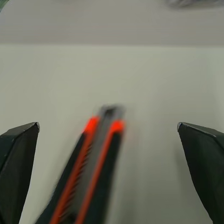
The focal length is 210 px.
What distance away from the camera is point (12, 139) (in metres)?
0.070

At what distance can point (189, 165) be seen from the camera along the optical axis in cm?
9.4

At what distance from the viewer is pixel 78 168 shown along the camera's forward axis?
137 mm

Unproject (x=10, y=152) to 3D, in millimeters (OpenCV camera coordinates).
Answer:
(-33, 13, 65)

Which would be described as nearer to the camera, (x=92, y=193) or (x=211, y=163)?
(x=211, y=163)

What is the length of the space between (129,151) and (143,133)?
19 mm

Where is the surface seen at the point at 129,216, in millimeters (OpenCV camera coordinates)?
(10, 59, 120)

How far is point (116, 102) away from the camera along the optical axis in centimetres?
18.6

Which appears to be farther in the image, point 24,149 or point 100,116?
point 100,116

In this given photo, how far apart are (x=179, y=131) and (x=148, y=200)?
4.8cm

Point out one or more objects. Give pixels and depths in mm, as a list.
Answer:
- orange-and-black utility knife [92,178]: 133 mm

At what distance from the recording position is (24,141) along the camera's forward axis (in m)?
0.078

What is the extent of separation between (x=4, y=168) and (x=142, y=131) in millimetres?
116

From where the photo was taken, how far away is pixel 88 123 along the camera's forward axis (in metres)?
0.166

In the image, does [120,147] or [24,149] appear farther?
[120,147]

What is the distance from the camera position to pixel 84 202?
0.122 metres

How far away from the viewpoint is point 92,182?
0.430 feet

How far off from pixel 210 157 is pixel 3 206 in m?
0.071
